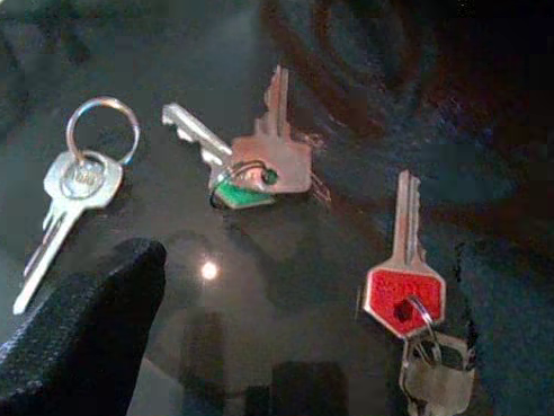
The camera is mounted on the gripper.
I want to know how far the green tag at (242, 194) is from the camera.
0.137 meters
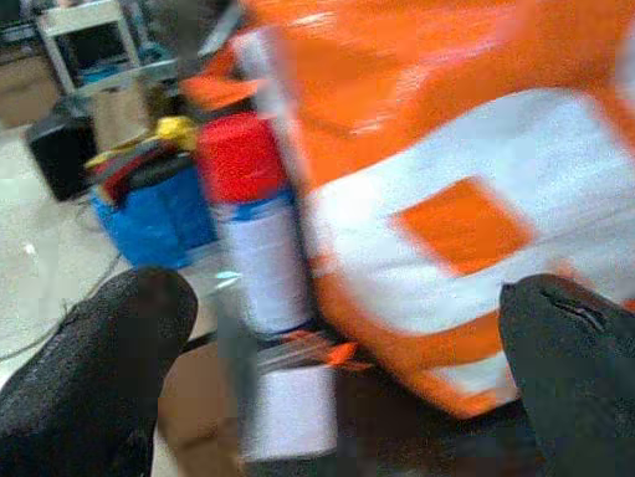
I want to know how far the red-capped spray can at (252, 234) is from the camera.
0.364 meters
